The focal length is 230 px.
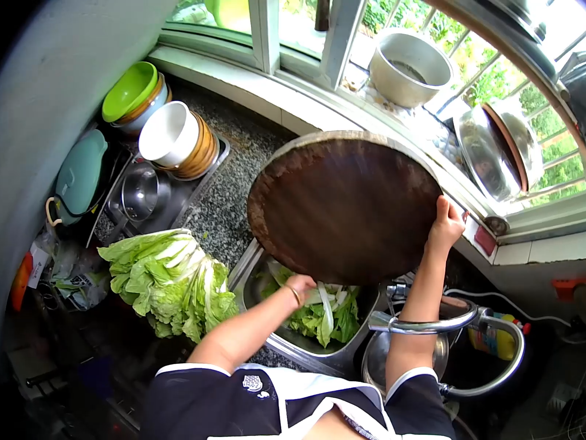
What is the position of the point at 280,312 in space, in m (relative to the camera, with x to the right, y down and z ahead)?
(-0.028, 0.192, 0.446)

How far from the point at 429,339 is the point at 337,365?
0.978 ft

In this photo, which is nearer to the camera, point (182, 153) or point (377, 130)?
point (182, 153)

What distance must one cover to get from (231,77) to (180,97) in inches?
11.42

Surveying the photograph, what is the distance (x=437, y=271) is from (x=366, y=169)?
22.3 centimetres

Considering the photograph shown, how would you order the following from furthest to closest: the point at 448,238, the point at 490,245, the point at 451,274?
the point at 451,274, the point at 490,245, the point at 448,238

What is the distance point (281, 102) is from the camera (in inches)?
18.30

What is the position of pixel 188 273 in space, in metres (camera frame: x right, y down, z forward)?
(-0.230, 0.114, 0.448)

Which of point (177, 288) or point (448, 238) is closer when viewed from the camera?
point (448, 238)

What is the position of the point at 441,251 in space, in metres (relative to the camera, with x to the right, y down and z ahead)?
(0.258, 0.053, 0.330)

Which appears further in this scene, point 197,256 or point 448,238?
point 197,256

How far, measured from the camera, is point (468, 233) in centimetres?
44.4

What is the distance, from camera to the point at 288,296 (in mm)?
478

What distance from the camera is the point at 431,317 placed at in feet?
1.052

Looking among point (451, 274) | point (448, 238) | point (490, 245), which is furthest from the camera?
point (451, 274)

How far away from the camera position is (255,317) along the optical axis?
1.312ft

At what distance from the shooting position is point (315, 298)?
0.595 meters

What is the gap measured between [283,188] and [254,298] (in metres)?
0.417

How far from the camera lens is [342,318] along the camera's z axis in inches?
22.37

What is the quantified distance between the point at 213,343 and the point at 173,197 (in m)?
0.441

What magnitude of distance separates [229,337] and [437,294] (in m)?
0.383

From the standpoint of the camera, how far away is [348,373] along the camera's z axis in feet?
1.679

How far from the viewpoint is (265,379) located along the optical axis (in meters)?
0.230
